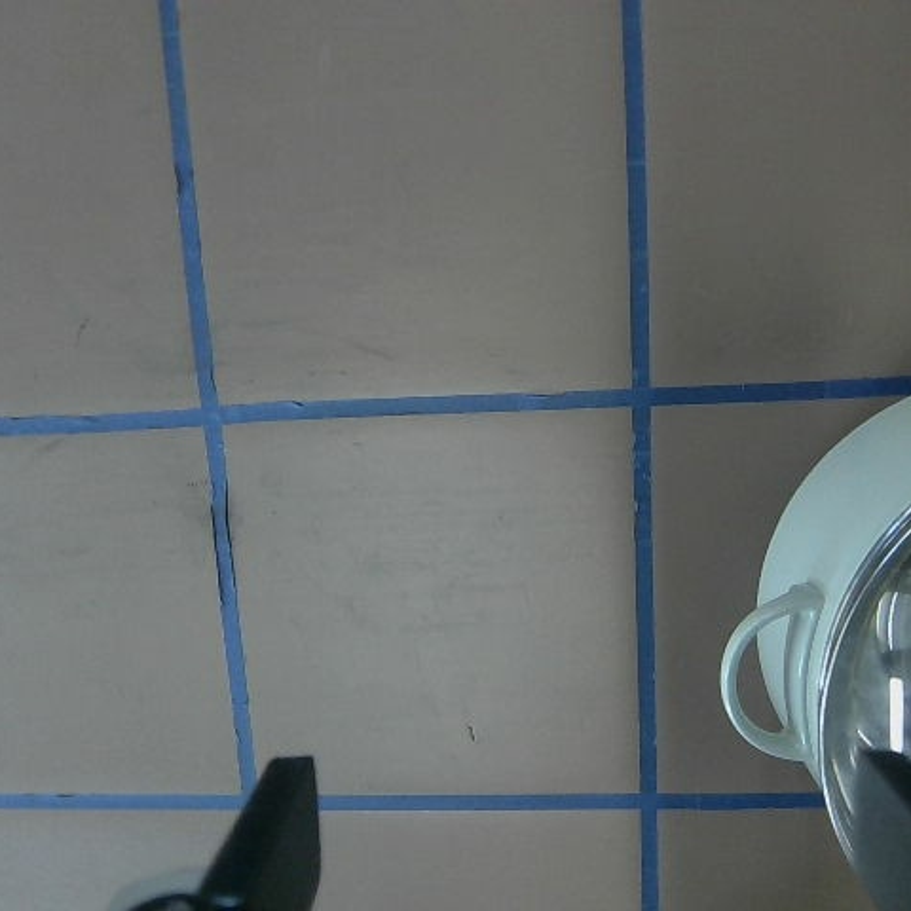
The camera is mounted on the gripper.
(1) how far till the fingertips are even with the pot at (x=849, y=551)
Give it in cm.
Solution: 20.9 cm.
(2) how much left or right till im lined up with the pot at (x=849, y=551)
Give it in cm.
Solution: 13.0 cm to the right.
